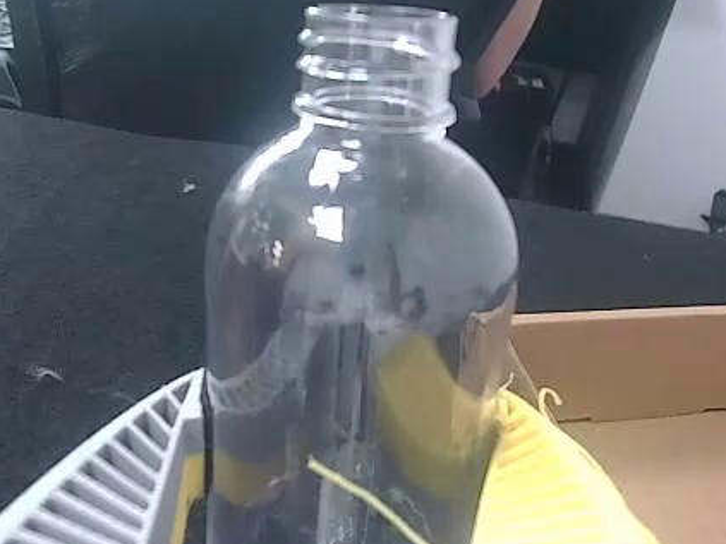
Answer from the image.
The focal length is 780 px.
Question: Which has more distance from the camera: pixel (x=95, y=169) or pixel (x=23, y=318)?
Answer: pixel (x=95, y=169)

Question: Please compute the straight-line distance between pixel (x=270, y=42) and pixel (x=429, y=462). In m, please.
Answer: 0.562 m

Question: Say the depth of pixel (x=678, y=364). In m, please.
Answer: 0.309 m

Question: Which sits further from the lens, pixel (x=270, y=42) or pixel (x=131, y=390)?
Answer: pixel (x=270, y=42)

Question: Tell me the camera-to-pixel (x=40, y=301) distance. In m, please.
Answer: 0.317 m

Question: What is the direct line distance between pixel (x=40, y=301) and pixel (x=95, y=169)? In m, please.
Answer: 0.115 m

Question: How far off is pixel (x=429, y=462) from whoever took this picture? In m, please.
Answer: 0.104 m

